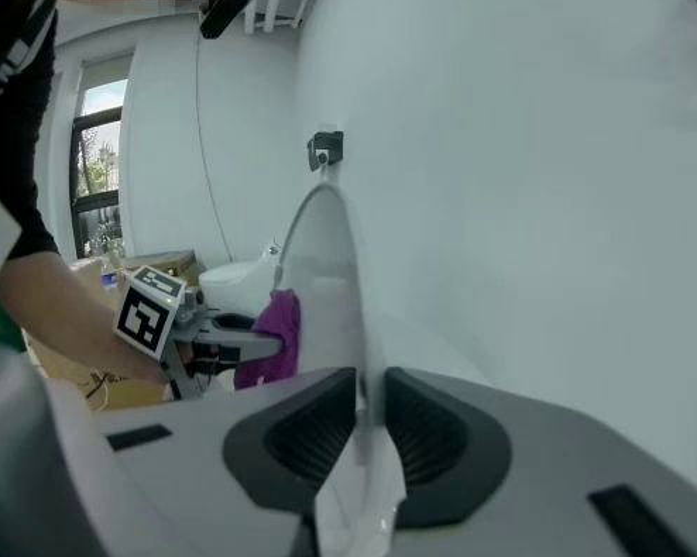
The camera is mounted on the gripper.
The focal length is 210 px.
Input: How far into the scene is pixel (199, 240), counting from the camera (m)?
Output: roughly 1.57 metres
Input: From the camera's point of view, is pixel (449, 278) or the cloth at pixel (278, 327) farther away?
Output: pixel (449, 278)
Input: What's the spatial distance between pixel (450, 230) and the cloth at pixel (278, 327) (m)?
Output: roughly 0.33 metres
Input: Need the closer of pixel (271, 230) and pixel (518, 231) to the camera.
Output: pixel (518, 231)
